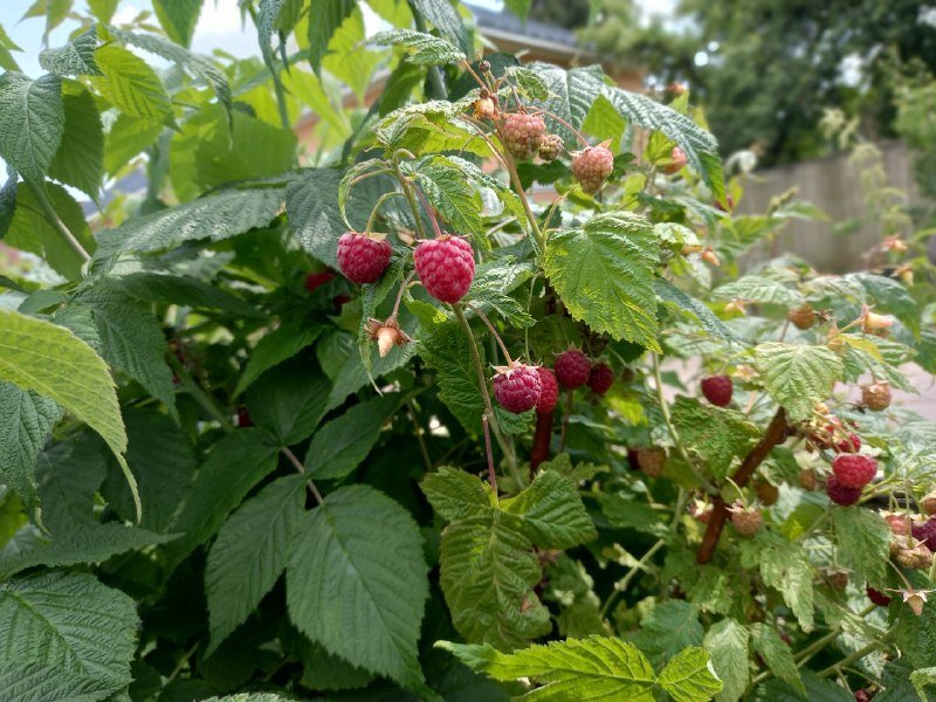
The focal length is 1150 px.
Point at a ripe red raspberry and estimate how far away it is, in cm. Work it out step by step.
Location: (445, 267)
Endpoints: (436, 239), (456, 301)
Span in the image = √((456 − 436)² + (301 − 239)²) = 65 px
Actual span ≈ 2.1 cm
Distance = focal length × actual span / span in the image = 1150 × 2.1 / 65 = 37.2 cm
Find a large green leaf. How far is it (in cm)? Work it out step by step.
Location: (359, 582)
Endpoints: (336, 490), (387, 675)
Span in the image = √((387 − 336)² + (675 − 490)²) = 192 px
Actual span ≈ 8.0 cm
Distance = focal length × actual span / span in the image = 1150 × 8.0 / 192 = 47.9 cm
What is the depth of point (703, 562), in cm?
48.0
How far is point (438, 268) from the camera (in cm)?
37.4
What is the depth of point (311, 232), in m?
0.488
